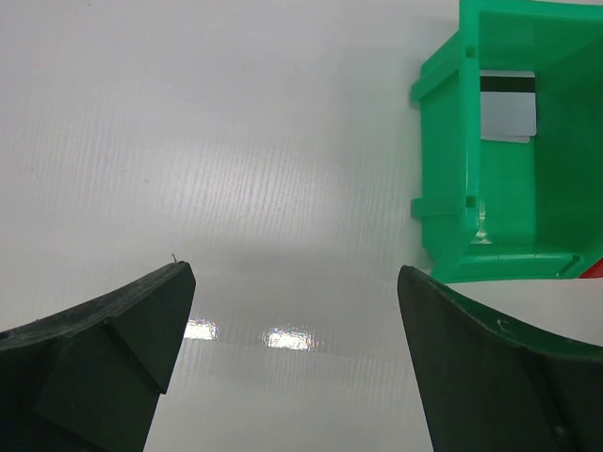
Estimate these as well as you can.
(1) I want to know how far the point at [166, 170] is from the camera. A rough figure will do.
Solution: 27 centimetres
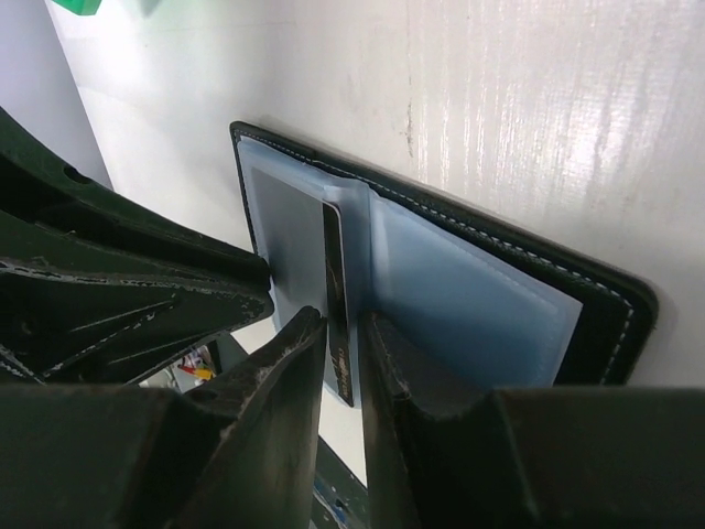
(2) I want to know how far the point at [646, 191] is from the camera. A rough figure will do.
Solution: 7 centimetres
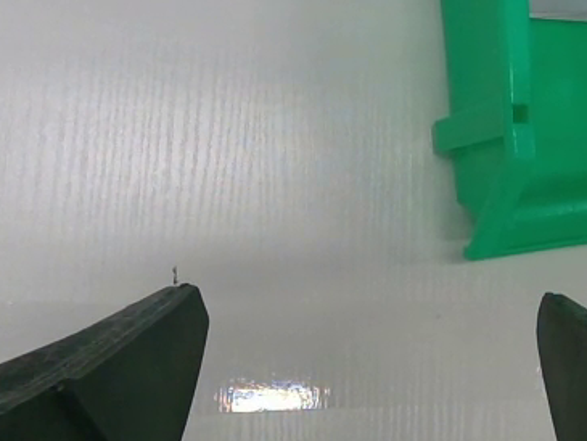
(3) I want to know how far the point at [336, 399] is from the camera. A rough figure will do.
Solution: 29 centimetres
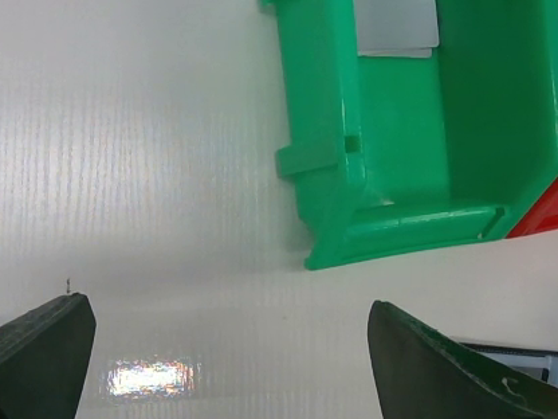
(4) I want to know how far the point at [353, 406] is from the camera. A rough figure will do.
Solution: 30 centimetres
